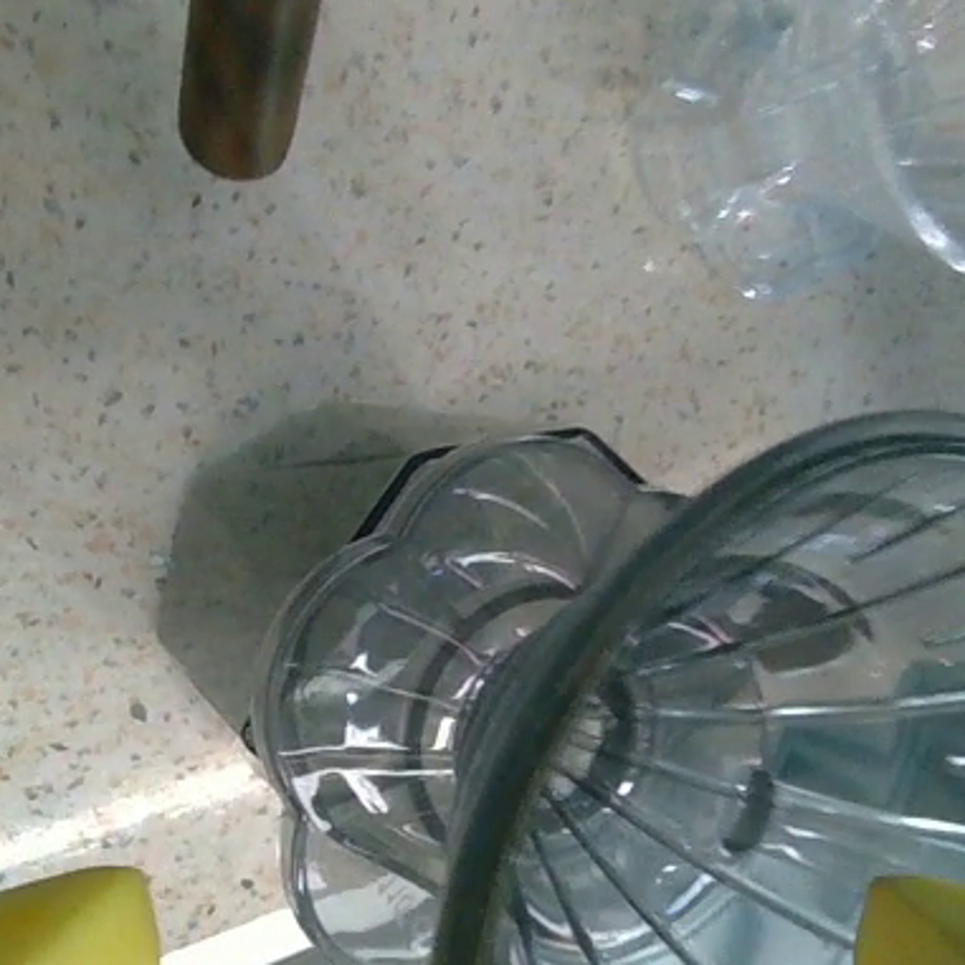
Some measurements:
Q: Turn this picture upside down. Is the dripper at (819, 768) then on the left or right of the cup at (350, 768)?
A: left
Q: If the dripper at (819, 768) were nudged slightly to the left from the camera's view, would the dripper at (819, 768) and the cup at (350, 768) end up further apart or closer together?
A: closer together
